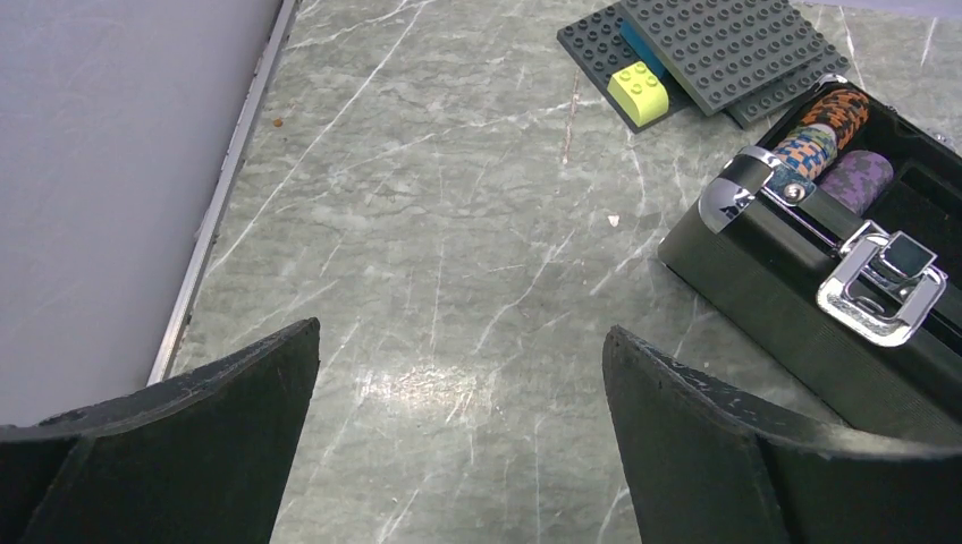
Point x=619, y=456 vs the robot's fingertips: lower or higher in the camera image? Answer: lower
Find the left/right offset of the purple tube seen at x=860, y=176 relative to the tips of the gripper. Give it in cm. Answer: right: 29.7 cm
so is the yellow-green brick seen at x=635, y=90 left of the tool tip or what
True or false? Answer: false
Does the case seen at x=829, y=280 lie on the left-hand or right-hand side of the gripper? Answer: right
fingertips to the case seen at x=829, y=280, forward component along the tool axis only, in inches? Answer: about 0.5 in
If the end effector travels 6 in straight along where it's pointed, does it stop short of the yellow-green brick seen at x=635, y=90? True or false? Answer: true
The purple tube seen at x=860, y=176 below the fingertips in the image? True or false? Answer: false
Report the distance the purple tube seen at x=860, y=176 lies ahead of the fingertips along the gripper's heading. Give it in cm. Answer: about 21.6 cm
